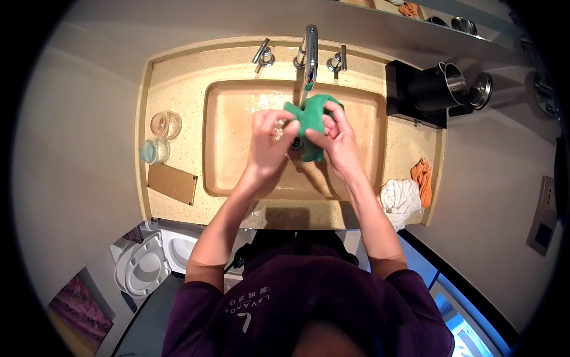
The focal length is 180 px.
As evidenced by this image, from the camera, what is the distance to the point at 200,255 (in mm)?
310

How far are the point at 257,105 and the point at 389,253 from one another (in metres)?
0.579

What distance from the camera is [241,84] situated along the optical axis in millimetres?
543

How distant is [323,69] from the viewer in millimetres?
461

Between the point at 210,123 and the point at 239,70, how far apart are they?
0.201m

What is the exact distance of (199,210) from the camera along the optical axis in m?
0.527

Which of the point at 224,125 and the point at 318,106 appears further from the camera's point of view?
the point at 224,125

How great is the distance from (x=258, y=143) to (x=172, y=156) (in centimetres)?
36.8

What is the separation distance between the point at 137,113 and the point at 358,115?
2.530 ft

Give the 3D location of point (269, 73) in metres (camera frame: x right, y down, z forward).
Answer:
(-0.061, -0.301, 0.457)

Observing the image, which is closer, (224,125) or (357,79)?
(357,79)

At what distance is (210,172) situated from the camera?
57.4 centimetres

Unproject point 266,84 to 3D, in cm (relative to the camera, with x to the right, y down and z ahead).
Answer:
(-8.3, -31.9, 55.2)

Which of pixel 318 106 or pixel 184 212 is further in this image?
pixel 184 212

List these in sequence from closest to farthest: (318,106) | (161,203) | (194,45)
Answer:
(318,106) → (194,45) → (161,203)

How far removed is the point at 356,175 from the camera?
0.330 m

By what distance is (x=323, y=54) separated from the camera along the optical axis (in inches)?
17.68

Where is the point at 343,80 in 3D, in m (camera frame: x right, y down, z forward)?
(0.156, -0.294, 0.472)

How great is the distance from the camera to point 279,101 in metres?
0.571

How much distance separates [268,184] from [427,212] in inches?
24.48

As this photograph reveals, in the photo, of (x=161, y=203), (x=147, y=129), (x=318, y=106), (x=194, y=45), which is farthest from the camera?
(x=161, y=203)

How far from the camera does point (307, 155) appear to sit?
17.34 inches

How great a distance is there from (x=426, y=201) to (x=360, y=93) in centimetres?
46.4
